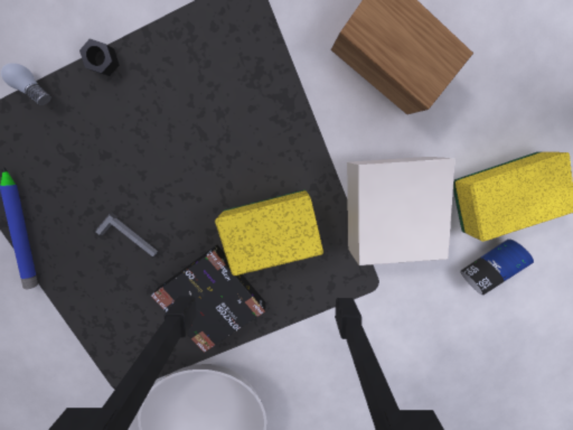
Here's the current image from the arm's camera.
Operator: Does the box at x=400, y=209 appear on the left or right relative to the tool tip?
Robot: right
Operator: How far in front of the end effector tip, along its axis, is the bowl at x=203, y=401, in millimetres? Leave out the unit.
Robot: 154
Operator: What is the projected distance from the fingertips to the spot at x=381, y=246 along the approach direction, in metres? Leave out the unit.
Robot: 0.110
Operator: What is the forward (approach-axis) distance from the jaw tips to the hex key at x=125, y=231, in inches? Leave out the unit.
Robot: 5.7
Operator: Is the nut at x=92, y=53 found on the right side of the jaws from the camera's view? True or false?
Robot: false
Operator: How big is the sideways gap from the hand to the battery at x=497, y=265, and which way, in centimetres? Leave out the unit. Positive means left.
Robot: -23.7
